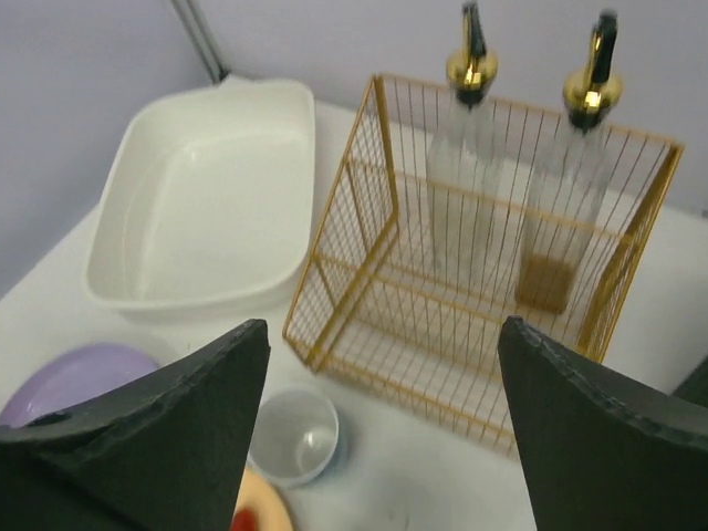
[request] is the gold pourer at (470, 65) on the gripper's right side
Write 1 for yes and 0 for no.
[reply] 1
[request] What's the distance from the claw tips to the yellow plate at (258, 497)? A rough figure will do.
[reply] 0.39 m
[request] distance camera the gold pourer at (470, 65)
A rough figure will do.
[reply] 0.32 m
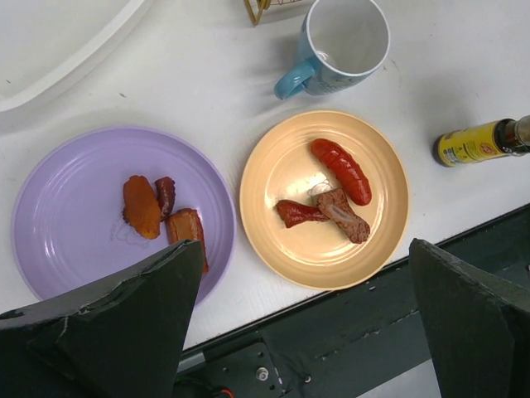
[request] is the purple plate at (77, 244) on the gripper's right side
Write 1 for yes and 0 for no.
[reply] 0
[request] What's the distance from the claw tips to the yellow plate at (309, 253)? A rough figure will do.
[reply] 0.26 m
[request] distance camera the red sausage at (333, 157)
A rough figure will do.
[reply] 0.40 m
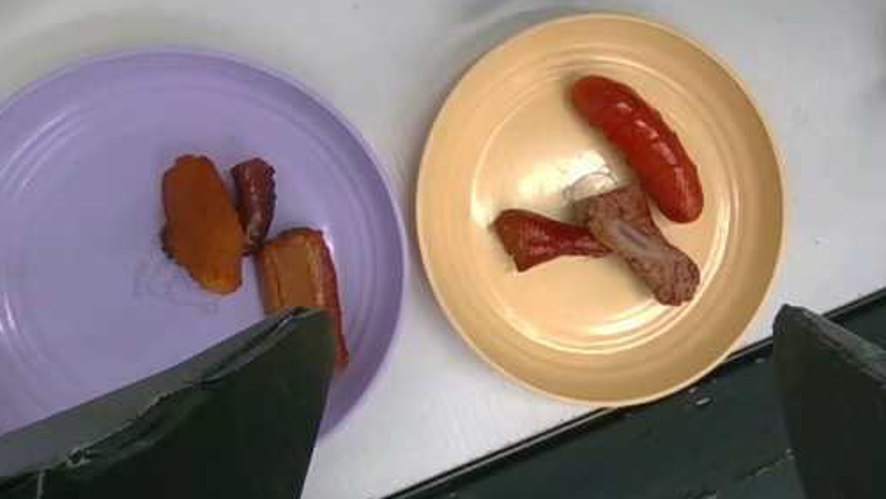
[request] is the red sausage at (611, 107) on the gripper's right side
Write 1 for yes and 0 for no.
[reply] 1
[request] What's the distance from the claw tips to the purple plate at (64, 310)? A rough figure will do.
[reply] 0.29 m
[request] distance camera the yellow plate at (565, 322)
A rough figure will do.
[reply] 0.40 m
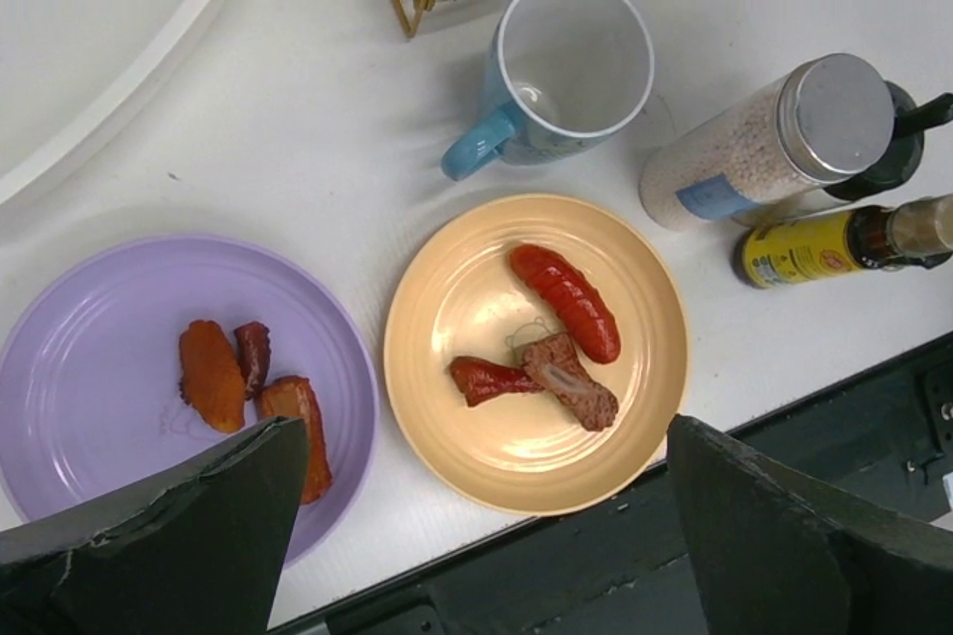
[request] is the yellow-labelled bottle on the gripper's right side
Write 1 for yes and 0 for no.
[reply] 1
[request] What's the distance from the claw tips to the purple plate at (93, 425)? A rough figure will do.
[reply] 0.30 m
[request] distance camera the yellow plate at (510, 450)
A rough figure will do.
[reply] 0.40 m
